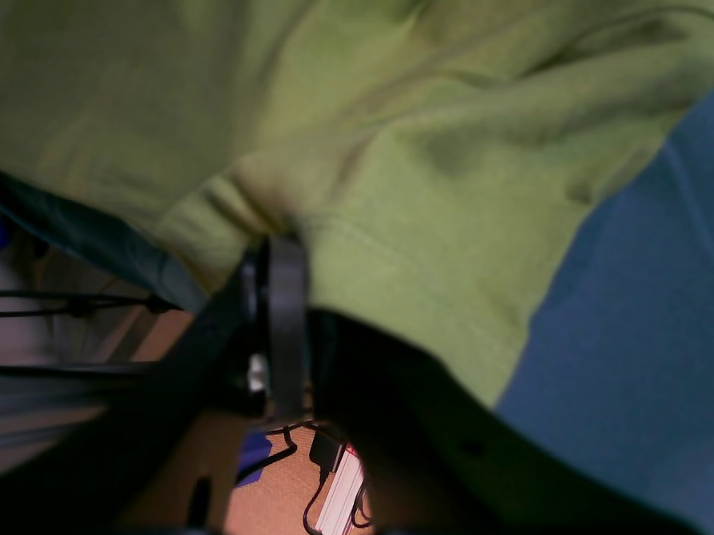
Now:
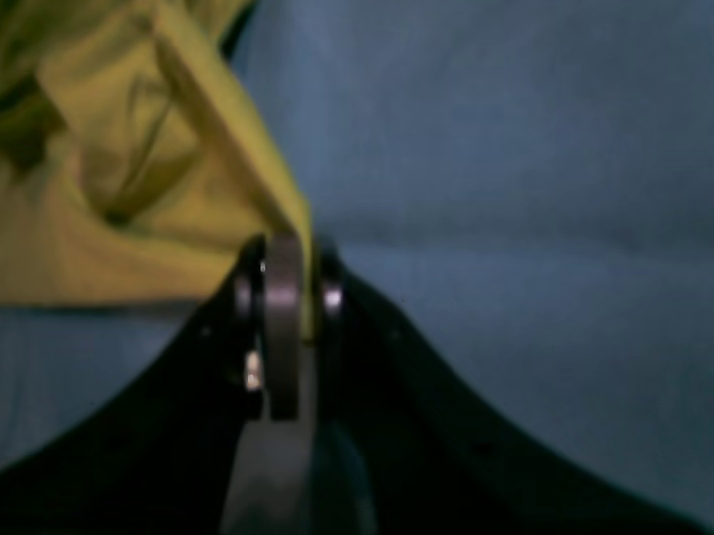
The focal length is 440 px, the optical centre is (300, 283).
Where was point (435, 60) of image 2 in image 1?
out of view
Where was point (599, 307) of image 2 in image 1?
out of view
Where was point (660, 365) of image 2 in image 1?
out of view
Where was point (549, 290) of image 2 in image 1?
out of view
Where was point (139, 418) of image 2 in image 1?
on the gripper
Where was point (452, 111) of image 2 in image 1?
out of view
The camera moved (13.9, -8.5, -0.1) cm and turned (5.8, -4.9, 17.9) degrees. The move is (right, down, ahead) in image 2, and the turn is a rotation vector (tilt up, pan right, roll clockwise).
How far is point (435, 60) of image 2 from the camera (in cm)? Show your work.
Same point in image 1: out of view, so can't triangulate
Depth ~ 12.5 cm
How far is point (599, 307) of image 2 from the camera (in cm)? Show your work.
Same point in image 1: out of view, so can't triangulate
Depth ~ 9.9 cm
